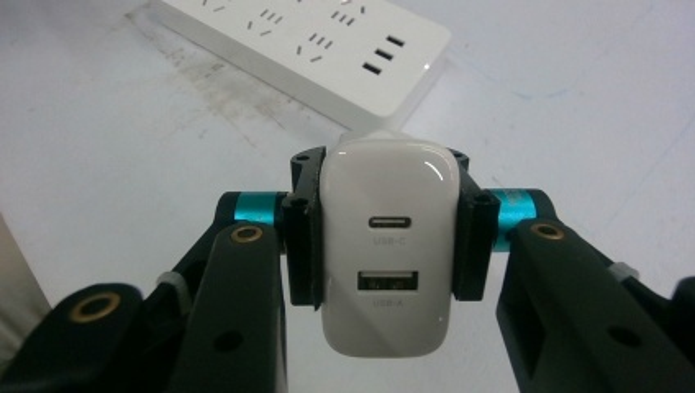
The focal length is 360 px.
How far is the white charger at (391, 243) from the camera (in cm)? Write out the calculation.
True span: about 3.4 cm
Endpoints: (325, 243), (453, 243)
Span in the image = 453 - 325 = 128 px
Depth = focal length * true span / span in the image = 360 * 3.4 / 128 = 9.6 cm
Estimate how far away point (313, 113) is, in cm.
24.3
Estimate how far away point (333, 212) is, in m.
0.093
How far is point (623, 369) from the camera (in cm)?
4.7
